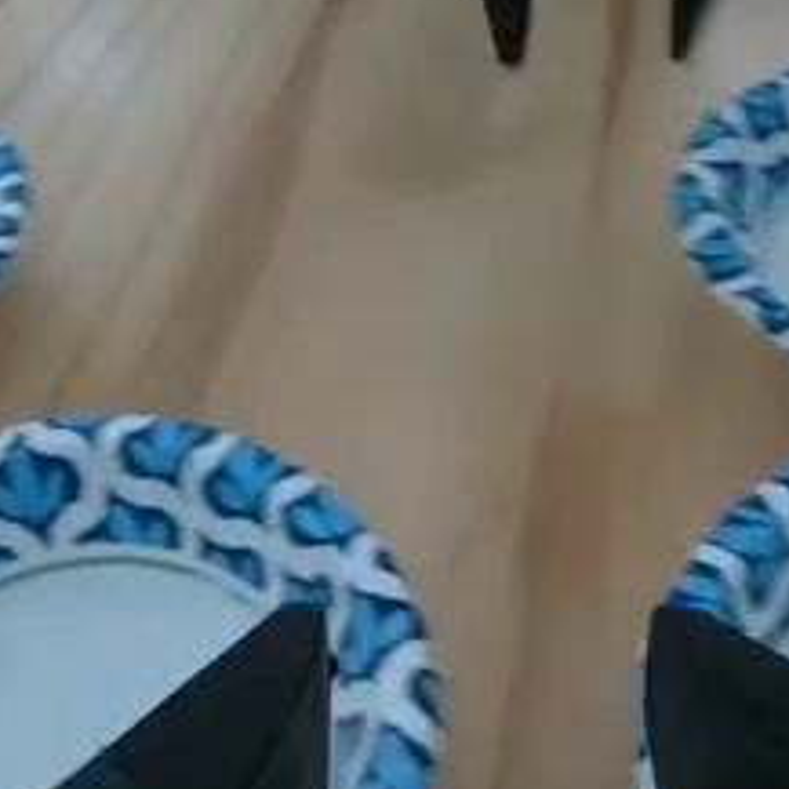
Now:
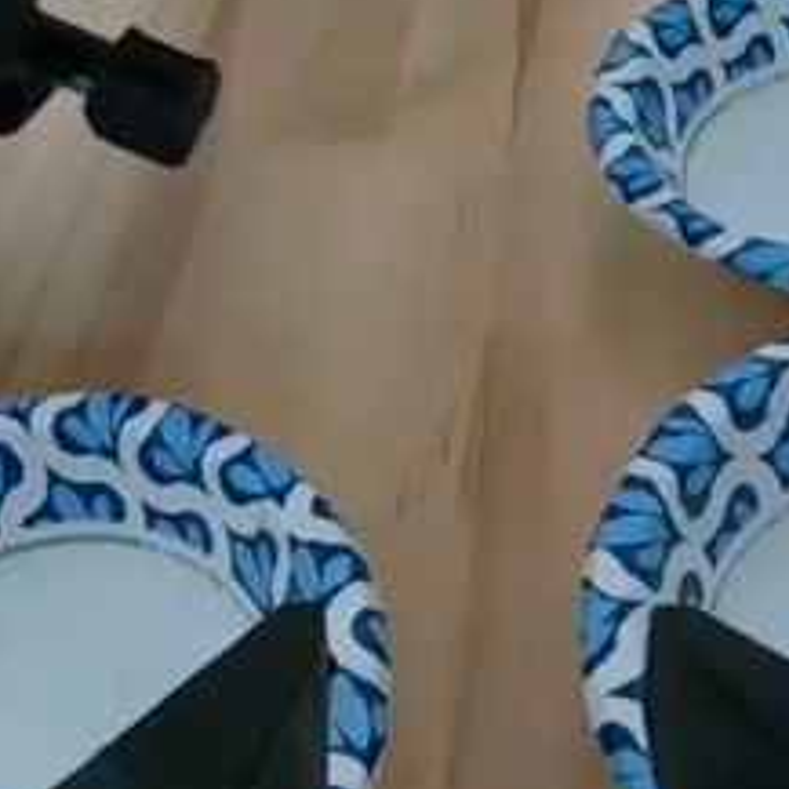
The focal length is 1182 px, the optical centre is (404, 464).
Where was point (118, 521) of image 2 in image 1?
[172, 548]
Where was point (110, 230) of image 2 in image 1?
[180, 255]
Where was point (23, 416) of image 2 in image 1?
[89, 433]
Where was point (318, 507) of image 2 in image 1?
[380, 559]
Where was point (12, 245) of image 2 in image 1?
[81, 259]
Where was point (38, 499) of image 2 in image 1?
[94, 518]
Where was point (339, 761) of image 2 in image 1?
out of view
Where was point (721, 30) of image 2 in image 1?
out of view
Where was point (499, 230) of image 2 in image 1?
[572, 295]
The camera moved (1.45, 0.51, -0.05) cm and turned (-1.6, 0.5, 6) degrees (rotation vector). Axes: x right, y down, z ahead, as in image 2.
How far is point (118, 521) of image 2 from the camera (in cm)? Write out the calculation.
Match in image 1: (172, 548)
Lens distortion: small
Corrected for the turn = (172, 548) rotated by (1.6, -0.5, -6) degrees = (170, 539)
Parallax in x = 170 - 118 = 52 px
Pixels from centre = 170 - 404 = -234 px
Depth = (focal length * move right - pixels from centre * move ahead) / parallax = (1182 * 1.45 - (-234) * (-0.05)) / 52 = (1713.9 - 11.7) / 52 = 1702.2 / 52 = 32.7 cm
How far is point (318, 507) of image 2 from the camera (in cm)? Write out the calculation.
Match in image 1: (380, 559)
Lens distortion: small
Corrected for the turn = (380, 559) rotated by (1.6, -0.5, -6) degrees = (378, 528)
Parallax in x = 378 - 318 = 60 px
Pixels from centre = 378 - 404 = -26 px
Depth = (focal length * move right - pixels from centre * move ahead) / parallax = (1182 * 1.45 - (-26) * (-0.05)) / 60 = (1713.9 - 1.3) / 60 = 1712.6 / 60 = 28.5 cm
